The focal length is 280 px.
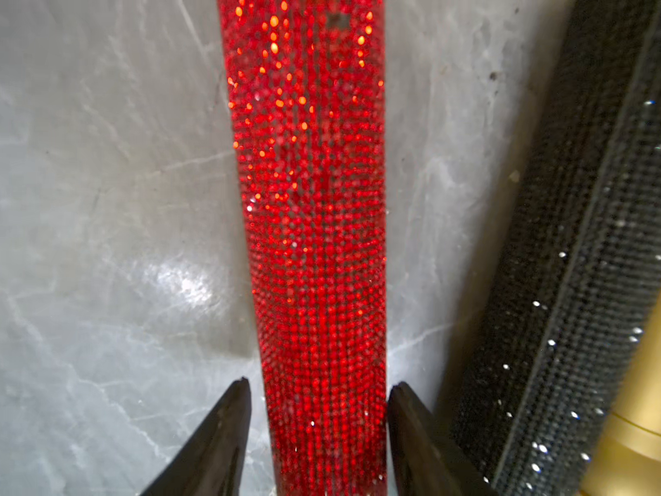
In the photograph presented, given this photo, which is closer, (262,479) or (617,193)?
(617,193)

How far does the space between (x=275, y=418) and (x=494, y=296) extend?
0.086 metres

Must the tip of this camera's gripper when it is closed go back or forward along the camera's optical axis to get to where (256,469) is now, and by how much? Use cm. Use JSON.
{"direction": "forward", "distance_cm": 2.7}

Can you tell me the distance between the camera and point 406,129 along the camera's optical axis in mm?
97

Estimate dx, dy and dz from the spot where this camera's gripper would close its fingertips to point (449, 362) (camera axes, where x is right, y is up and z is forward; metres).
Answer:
(0.057, 0.001, 0.030)

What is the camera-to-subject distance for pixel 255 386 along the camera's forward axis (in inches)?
4.41

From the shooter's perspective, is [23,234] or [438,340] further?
[438,340]

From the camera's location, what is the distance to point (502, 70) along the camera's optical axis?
0.319ft

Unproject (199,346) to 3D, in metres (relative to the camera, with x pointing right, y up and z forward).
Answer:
(-0.050, -0.035, 0.103)

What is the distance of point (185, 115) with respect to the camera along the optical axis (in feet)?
0.271

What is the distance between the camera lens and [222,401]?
0.267 feet

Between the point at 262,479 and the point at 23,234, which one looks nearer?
the point at 23,234

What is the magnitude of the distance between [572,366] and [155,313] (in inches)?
5.43

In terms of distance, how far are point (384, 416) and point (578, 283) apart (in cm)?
6.8

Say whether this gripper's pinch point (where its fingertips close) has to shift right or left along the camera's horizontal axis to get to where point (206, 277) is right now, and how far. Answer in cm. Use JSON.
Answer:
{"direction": "left", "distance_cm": 3.9}

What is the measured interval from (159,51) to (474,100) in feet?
0.337

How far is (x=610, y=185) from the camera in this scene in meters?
0.079

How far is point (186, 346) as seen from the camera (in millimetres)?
102

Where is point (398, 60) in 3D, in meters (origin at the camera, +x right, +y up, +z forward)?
(0.022, 0.057, 0.090)

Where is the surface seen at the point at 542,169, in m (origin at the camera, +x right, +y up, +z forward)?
(0.068, 0.024, 0.093)

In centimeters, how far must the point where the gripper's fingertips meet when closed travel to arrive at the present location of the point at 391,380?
4.2

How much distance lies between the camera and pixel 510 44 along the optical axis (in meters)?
0.095

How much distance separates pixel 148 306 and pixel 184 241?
0.087 feet

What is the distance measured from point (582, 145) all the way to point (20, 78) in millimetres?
162

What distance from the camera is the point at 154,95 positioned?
0.079 metres
